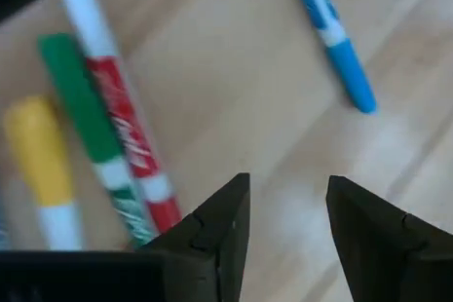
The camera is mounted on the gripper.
Q1. Does moving the yellow cap located at x=31, y=125 to the image centre require decreasing its x-coordinate?
A1. no

Q2. Sliding the yellow cap located at x=31, y=125 straight sideways out of the frame, which way is the longer trip, right or left?
A2. right

